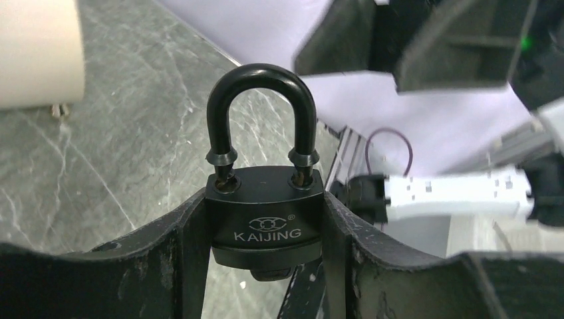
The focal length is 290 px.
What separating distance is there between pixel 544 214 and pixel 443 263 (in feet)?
1.607

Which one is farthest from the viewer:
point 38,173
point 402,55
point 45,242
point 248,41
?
point 248,41

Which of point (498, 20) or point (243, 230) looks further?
point (498, 20)

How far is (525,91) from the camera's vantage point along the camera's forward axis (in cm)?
25.1

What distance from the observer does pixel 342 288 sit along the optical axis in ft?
0.303

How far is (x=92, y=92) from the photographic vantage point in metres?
0.483

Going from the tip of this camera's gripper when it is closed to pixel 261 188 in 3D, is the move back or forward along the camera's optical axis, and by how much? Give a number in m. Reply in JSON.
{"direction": "back", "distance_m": 0.026}

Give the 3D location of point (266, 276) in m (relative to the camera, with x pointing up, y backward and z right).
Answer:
(-0.054, -0.135, -0.007)

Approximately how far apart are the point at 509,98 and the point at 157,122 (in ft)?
2.294

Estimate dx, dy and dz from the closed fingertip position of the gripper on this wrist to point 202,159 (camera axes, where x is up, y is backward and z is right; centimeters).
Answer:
(2.1, -37.3, -13.7)

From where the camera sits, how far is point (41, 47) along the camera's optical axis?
299 millimetres

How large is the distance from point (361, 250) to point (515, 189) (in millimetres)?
453

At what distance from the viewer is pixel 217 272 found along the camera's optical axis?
17.26 inches

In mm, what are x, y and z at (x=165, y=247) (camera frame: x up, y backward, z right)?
(-24, -78, -32)

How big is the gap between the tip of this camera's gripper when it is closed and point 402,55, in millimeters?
142

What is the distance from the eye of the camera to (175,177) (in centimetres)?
48.0

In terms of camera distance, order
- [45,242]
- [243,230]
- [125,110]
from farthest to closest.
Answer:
[125,110] → [45,242] → [243,230]

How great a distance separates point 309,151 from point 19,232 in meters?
0.420

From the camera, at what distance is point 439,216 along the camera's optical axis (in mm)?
783

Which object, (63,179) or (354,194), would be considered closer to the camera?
(63,179)

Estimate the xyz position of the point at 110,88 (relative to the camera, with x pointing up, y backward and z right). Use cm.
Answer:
(12.8, -50.3, -30.1)

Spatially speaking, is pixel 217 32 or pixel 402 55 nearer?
pixel 402 55

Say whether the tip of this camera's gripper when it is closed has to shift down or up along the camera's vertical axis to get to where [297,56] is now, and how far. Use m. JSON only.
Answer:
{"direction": "up", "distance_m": 0.081}

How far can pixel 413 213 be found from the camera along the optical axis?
0.459m

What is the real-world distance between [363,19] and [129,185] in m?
0.401

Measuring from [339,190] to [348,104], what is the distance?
0.748 feet

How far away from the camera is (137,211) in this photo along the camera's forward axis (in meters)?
0.427
